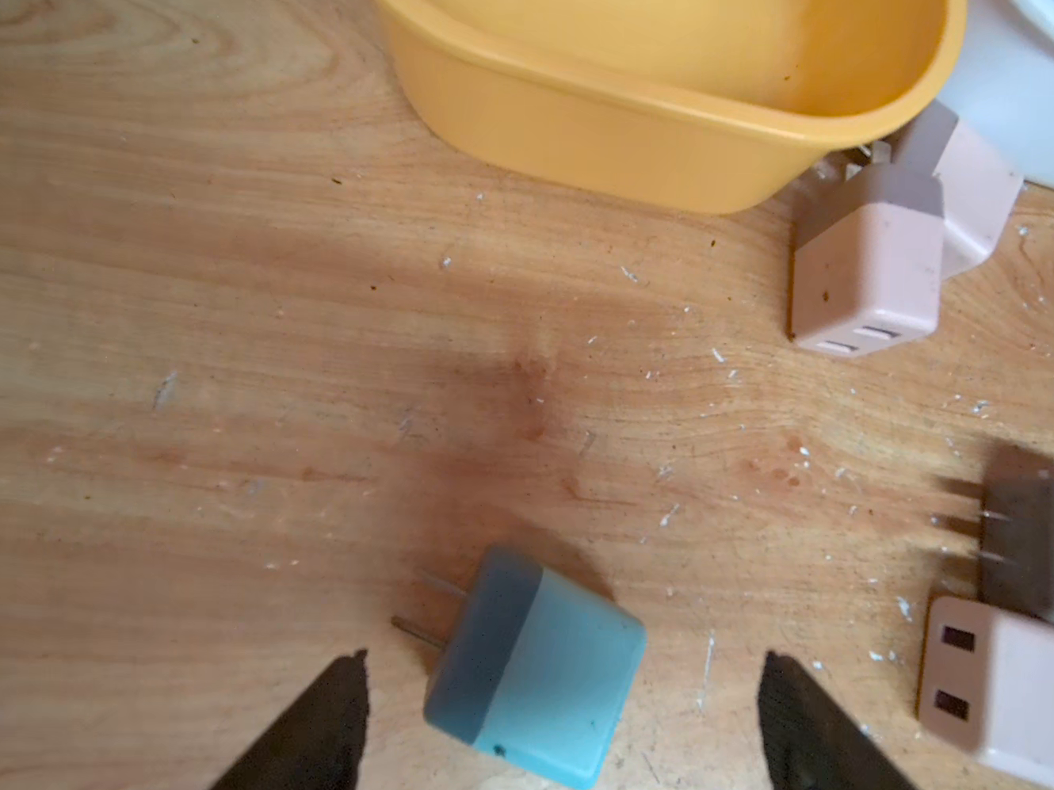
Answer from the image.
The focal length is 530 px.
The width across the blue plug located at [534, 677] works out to 0.04 m.
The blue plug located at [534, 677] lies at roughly 0.12 m from the camera.
